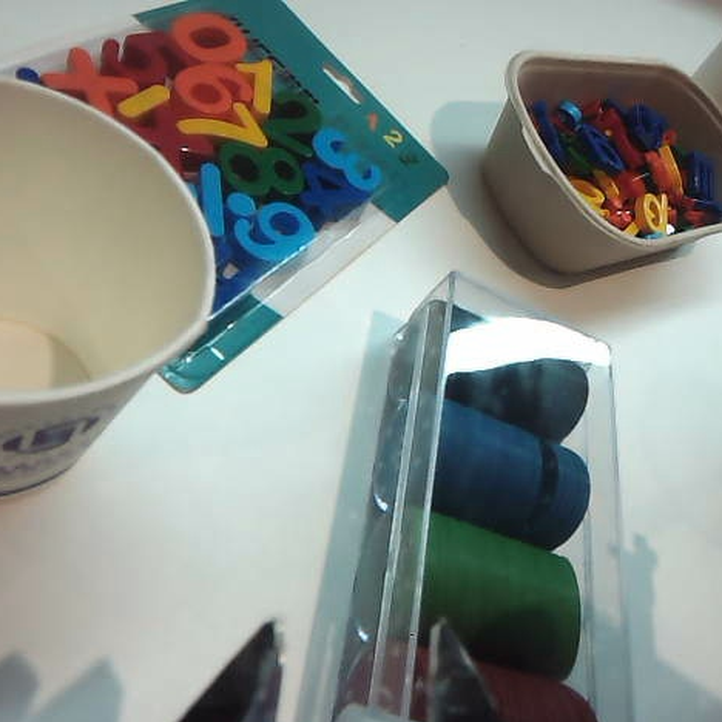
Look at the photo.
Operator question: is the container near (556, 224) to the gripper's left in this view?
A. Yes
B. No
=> B
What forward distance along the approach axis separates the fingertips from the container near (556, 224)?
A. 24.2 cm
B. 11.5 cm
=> A
